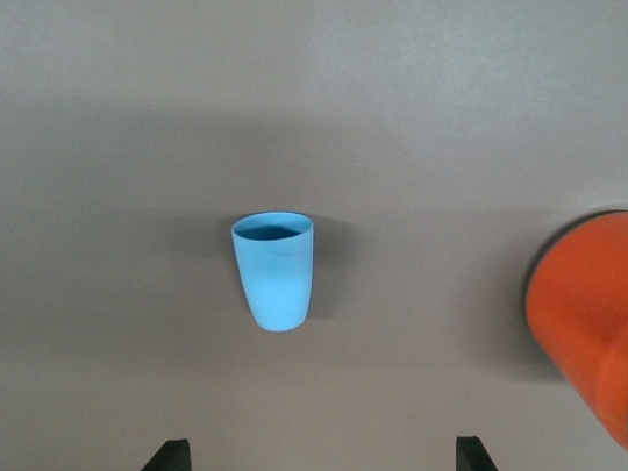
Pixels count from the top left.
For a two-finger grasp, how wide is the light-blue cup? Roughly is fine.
Best guess: 68 mm.
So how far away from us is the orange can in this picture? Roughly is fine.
I'd estimate 349 mm.
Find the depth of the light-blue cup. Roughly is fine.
410 mm.
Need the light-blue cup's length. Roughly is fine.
About 120 mm.
